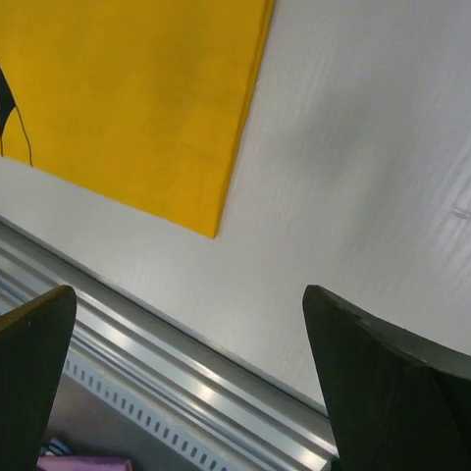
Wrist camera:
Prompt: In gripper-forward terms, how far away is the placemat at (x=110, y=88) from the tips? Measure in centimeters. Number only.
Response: 17.5

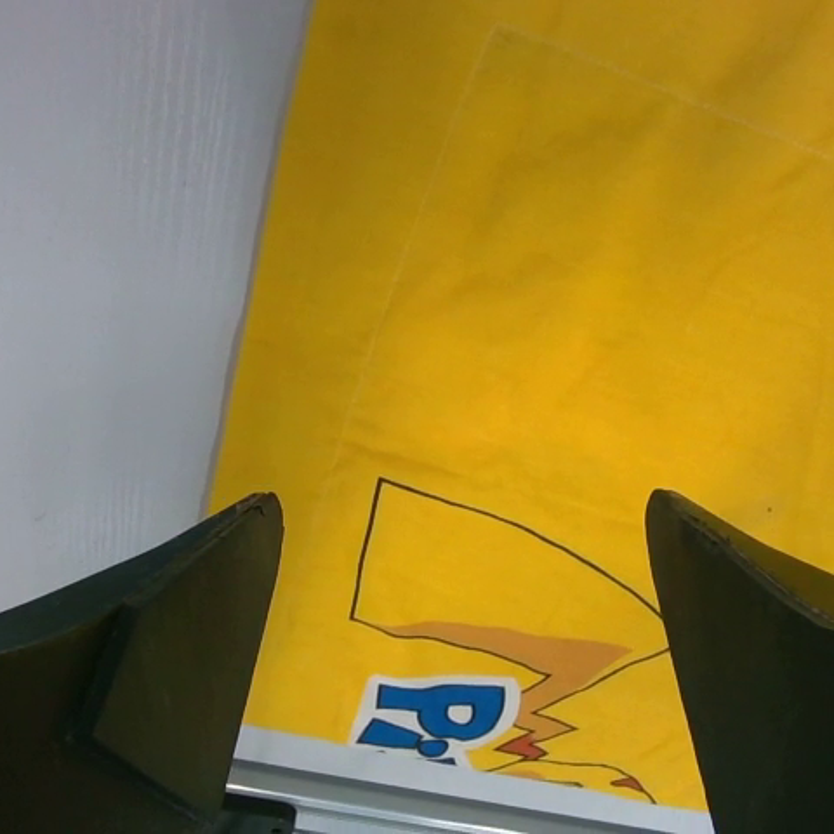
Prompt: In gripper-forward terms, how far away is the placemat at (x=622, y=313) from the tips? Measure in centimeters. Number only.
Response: 8.8

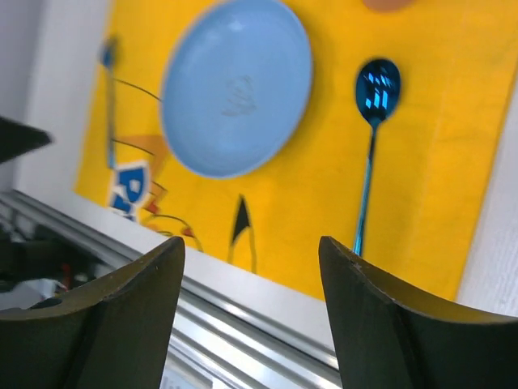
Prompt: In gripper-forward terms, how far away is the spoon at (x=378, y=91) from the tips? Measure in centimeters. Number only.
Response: 15.7

